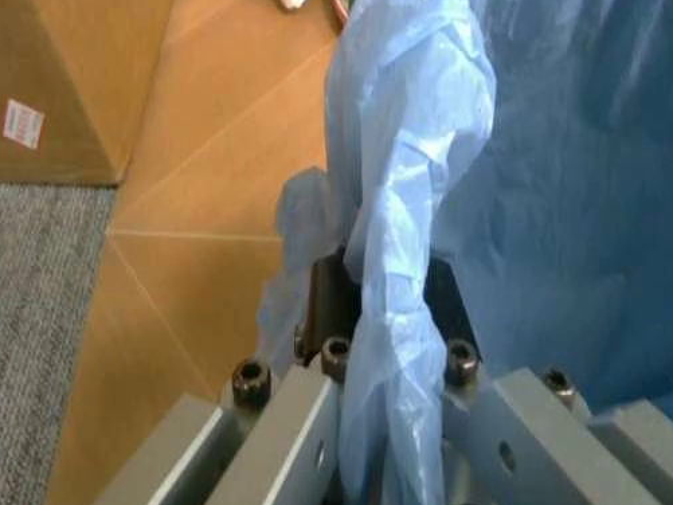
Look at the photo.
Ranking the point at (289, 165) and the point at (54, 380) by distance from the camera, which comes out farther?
The point at (289, 165).
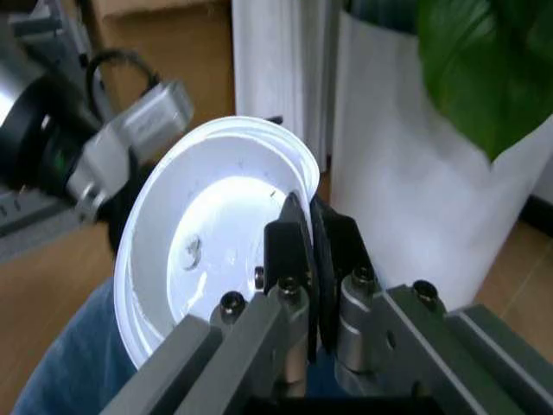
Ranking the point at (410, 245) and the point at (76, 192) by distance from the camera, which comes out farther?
The point at (410, 245).
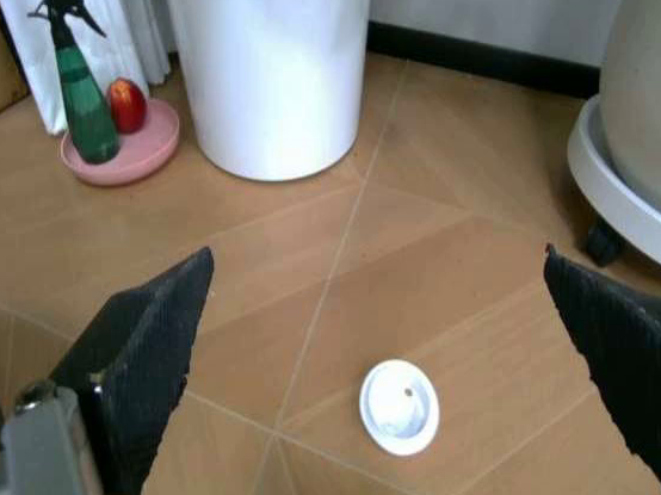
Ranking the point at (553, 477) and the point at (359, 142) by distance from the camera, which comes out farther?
The point at (359, 142).
